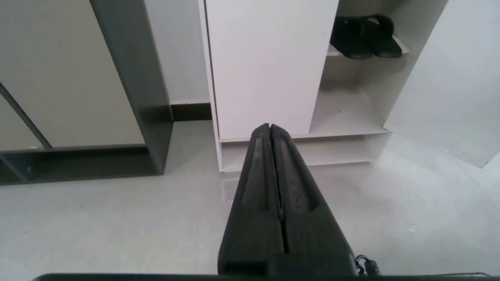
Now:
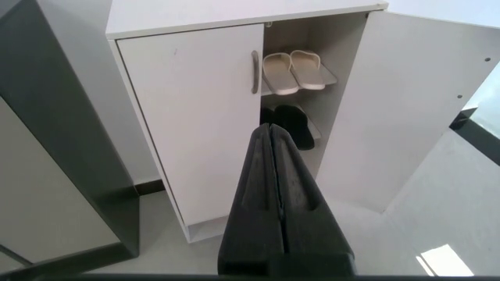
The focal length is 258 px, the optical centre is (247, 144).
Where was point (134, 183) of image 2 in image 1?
[170, 102]
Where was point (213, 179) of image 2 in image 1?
[267, 69]
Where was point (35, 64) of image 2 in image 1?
out of view
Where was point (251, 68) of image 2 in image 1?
out of view
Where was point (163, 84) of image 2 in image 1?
out of view
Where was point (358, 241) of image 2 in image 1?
[432, 208]
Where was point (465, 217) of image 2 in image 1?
out of view
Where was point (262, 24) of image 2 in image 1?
out of view
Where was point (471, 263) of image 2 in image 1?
out of view
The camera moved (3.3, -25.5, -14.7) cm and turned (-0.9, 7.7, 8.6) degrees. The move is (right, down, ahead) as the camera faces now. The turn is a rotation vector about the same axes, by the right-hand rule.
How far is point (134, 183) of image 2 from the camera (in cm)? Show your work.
Same point in image 1: (170, 102)
Lens distortion: small
Corrected for the turn = (170, 102) rotated by (0.9, -7.7, -8.6) degrees = (124, 111)
Disparity in y = 111 - 183 = -72 px
Pixels from centre = 111 - 144 = -33 px
Depth = (focal length * move down - pixels from centre * move ahead) / disparity = (258 * (-25.5) - (-33) * (-14.7)) / (-72) = (-6579 - 485.1) / (-72) = -7064.1 / (-72) = 98.1 cm
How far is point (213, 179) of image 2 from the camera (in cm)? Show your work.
Same point in image 1: (267, 69)
Lens distortion: small
Corrected for the turn = (267, 69) rotated by (0.9, -7.7, -8.6) degrees = (221, 65)
Disparity in y = 65 - 179 = -114 px
Pixels from centre = 65 - 144 = -79 px
Depth = (focal length * move down - pixels from centre * move ahead) / disparity = (258 * (-25.5) - (-79) * (-14.7)) / (-114) = (-6579 - 1161.3) / (-114) = -7740.3 / (-114) = 67.9 cm
